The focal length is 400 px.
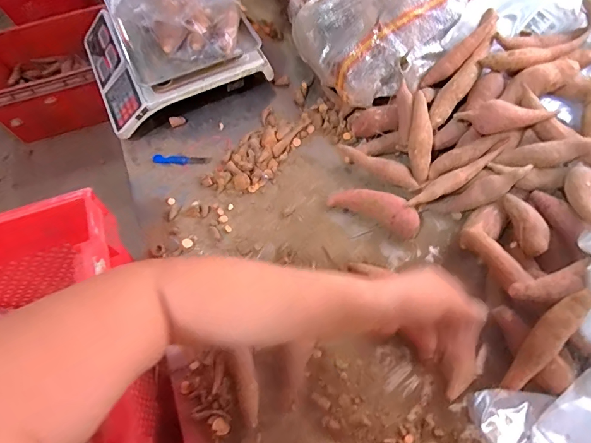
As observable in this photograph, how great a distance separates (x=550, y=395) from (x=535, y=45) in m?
0.54

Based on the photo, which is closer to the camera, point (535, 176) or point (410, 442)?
point (410, 442)

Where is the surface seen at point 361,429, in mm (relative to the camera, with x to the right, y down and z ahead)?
(86, 274, 522)

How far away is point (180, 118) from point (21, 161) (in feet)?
5.04

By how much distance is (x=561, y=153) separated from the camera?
1.928 feet

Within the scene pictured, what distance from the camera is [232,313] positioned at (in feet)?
1.19

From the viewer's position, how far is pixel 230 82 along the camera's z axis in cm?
76.2

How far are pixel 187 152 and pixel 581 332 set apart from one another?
681 millimetres

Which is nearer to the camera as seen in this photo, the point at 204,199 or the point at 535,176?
the point at 535,176

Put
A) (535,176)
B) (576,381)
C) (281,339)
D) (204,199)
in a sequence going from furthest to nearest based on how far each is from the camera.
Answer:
1. (204,199)
2. (535,176)
3. (576,381)
4. (281,339)

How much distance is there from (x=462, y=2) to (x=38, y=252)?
803 millimetres

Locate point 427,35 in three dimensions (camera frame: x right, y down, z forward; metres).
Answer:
(0.225, -0.318, 0.679)

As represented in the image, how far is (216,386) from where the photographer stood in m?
0.55

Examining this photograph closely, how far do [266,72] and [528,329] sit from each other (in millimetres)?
622

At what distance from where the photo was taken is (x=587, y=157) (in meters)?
0.59

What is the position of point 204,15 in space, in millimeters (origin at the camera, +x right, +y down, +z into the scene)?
(-146, -329, 632)

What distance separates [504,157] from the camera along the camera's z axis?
24.65 inches

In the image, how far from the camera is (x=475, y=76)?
66.3cm

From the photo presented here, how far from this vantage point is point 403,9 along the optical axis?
67.0cm

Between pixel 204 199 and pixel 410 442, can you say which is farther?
pixel 204 199

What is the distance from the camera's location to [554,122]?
611 mm

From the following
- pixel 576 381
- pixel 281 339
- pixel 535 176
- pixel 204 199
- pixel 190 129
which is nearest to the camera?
pixel 281 339

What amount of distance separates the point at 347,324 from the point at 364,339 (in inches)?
8.13
